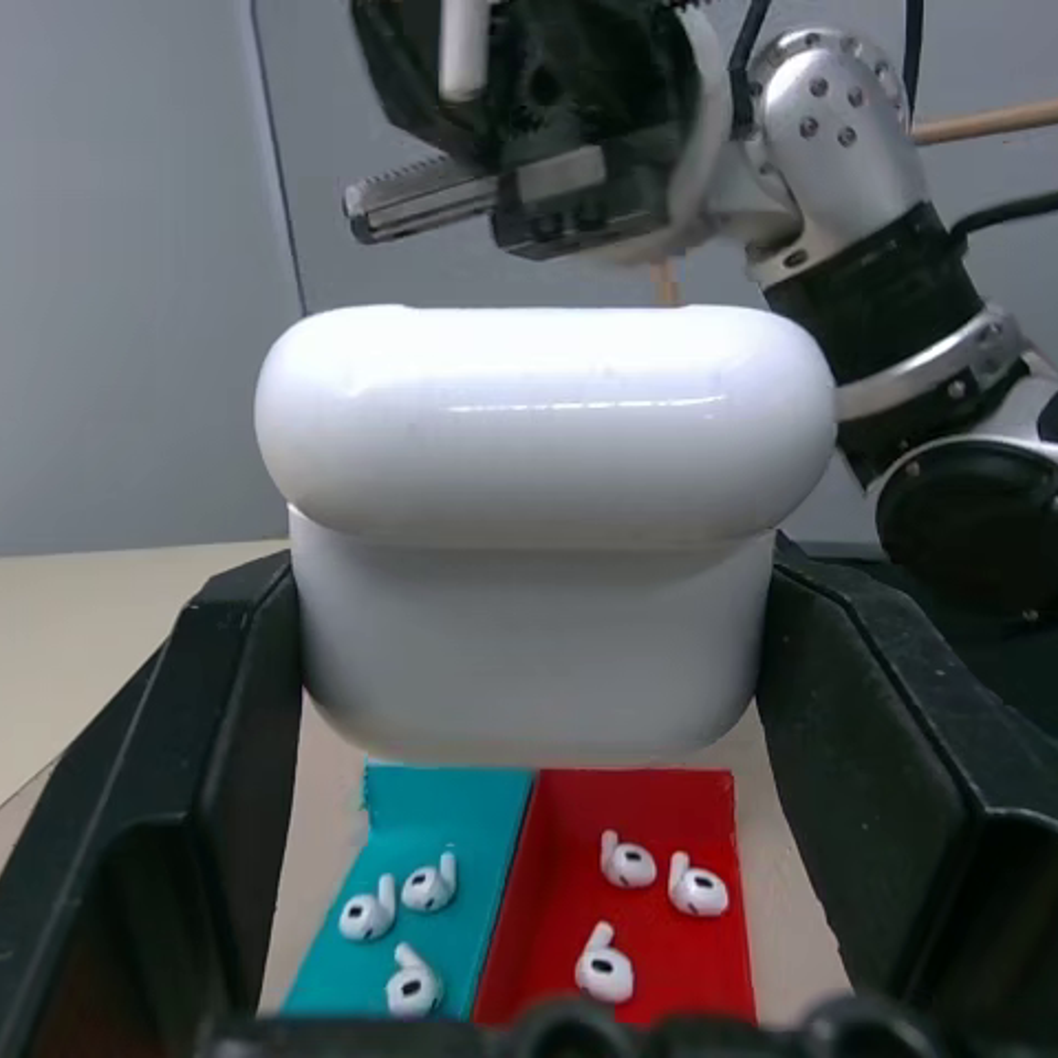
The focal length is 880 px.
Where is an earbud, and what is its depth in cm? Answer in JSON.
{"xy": [366, 915], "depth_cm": 29.2}
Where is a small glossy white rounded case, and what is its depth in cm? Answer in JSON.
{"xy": [538, 497], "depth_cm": 7.4}
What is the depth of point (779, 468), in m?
0.07
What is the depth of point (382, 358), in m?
0.07
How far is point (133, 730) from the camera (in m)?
0.07
